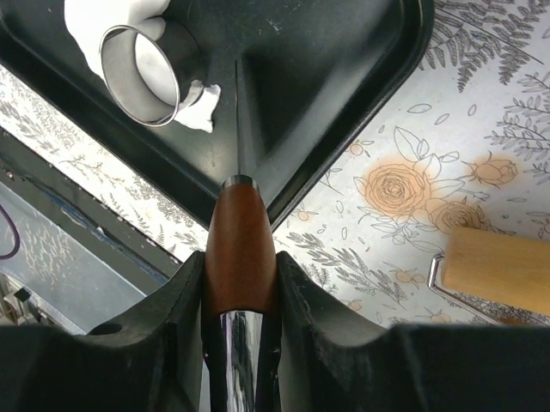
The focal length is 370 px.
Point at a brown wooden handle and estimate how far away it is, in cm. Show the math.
Location: (534, 275)
Edges: (521, 307), (534, 241)
Span in the image = √((534 − 521)² + (307 − 241)²) = 67 px
Real span ≈ 3.8 cm
Distance from the camera = focal length × real span ÷ span in the image = 370 × 3.8 ÷ 67 = 21.0 cm
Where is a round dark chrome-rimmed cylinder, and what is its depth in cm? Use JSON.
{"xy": [149, 72], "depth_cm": 28.2}
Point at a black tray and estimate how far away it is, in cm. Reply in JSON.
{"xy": [332, 51], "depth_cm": 21.6}
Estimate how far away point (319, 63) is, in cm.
22.4
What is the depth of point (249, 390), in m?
0.100
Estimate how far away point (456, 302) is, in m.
0.260
